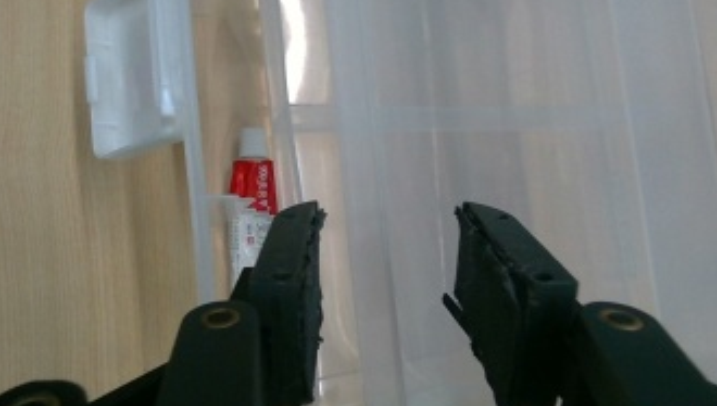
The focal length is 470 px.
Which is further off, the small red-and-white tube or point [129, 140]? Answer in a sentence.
Out of the small red-and-white tube and point [129, 140], the one further from the camera is the small red-and-white tube.
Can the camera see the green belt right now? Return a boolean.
false
